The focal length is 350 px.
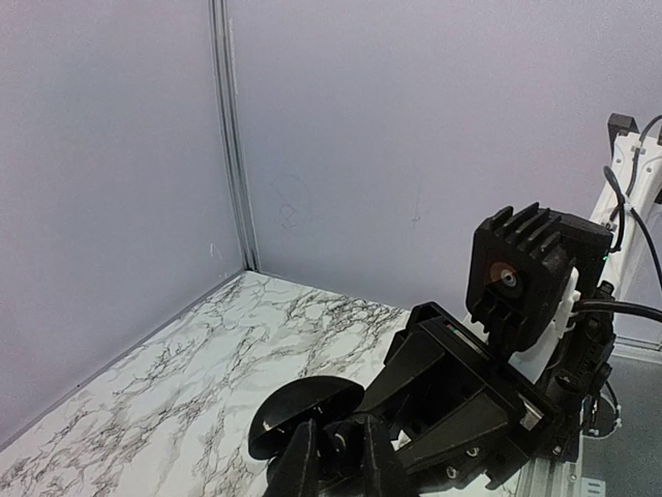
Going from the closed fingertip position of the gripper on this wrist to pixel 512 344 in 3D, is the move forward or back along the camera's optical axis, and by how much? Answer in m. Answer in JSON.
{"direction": "forward", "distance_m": 0.031}

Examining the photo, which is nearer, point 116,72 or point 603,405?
point 603,405

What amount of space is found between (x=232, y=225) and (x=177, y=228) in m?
0.170

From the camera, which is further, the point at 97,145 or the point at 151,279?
the point at 151,279

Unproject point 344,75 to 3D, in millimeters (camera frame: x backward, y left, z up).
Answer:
(-608, -14, 345)

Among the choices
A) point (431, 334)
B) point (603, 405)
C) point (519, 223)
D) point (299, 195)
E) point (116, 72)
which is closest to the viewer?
point (519, 223)

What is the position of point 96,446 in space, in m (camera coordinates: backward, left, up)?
(-0.399, 0.376, -0.297)

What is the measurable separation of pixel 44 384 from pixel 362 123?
0.790 m

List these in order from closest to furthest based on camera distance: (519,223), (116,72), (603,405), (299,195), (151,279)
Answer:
(519,223)
(603,405)
(116,72)
(151,279)
(299,195)

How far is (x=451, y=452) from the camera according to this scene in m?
0.120

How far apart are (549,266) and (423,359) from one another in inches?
3.00

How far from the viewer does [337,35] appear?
0.577m

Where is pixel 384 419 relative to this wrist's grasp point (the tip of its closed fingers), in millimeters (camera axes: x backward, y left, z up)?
(-51, -20, -20)

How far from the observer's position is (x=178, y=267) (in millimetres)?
738

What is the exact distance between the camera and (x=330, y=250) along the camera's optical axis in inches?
31.60

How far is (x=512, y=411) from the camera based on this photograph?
12.7 cm

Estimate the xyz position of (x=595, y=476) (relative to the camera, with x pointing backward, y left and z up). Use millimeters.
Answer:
(-309, -339, -290)

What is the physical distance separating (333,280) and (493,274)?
0.721 meters

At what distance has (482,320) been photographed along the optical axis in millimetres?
137

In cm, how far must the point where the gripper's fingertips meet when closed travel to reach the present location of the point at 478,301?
7.7

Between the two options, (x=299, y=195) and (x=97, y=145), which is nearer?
(x=97, y=145)

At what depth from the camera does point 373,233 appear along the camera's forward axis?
2.384 ft

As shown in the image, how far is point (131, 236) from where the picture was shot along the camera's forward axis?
24.38 inches

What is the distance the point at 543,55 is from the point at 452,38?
0.154 metres

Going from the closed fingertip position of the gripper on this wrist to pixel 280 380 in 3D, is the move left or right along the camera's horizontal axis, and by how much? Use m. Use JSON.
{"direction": "left", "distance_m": 0.093}

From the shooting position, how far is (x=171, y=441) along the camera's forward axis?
42.6cm

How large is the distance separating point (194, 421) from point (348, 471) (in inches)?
19.58
